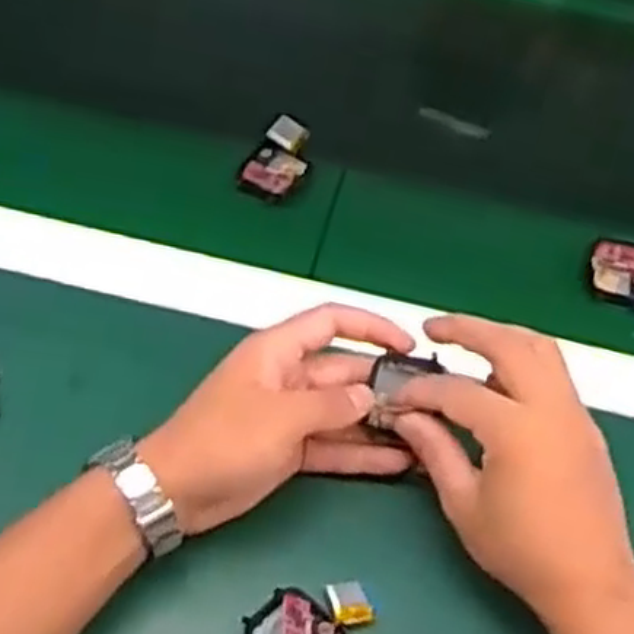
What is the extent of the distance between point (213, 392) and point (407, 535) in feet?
0.406

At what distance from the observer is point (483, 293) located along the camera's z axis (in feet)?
2.166

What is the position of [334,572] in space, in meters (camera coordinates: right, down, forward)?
(0.008, 0.123, 0.492)

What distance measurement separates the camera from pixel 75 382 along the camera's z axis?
0.577 metres

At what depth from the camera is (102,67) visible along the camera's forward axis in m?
0.817

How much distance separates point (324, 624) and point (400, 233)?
0.869ft

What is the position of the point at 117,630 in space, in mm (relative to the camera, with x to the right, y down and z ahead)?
(-89, 141, 461)

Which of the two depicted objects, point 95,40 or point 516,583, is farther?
point 95,40

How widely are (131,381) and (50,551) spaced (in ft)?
0.532

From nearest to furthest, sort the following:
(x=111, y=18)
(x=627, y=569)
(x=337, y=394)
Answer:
(x=627, y=569), (x=337, y=394), (x=111, y=18)

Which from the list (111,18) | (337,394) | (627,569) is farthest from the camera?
(111,18)

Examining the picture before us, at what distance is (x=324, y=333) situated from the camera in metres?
0.497

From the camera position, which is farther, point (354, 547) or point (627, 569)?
point (354, 547)

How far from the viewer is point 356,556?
0.500 metres

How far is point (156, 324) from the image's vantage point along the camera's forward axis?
1.949ft

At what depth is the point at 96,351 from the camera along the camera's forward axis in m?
0.582

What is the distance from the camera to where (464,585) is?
496 mm

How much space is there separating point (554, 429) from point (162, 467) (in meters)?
0.175

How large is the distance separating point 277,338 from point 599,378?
0.676 feet

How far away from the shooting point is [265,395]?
1.532ft

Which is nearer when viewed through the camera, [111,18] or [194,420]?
[194,420]

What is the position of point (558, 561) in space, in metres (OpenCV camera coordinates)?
(0.104, 0.105, 0.438)

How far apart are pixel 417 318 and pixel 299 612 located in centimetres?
15.4
